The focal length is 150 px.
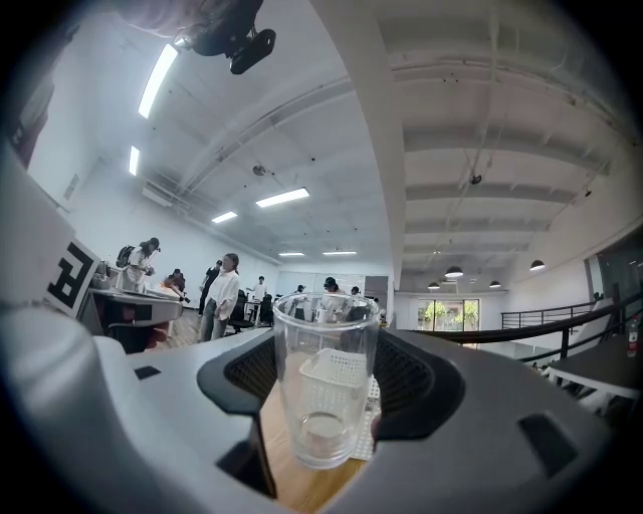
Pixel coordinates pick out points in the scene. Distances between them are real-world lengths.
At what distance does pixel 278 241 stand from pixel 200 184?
408.5 centimetres

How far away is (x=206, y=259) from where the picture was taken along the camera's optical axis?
4.528 m

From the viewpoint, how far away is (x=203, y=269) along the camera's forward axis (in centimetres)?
441.2

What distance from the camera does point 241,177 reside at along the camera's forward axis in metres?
3.243

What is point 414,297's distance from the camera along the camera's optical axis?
554.6cm

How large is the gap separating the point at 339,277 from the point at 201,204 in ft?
18.453

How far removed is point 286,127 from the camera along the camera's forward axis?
2054 millimetres

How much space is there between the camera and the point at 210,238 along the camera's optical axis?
15.391ft

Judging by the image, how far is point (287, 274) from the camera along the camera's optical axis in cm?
694.0

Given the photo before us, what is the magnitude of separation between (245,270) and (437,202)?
6977 millimetres

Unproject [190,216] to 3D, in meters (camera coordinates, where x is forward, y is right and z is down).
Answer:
(3.839, -4.296, -1.226)

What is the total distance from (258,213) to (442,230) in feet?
19.271

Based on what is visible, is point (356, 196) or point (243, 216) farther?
point (243, 216)

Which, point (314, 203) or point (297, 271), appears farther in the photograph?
point (297, 271)

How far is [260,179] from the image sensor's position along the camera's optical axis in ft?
10.826

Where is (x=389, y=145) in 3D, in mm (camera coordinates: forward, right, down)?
(847, 425, -735)

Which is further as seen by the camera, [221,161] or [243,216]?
[243,216]
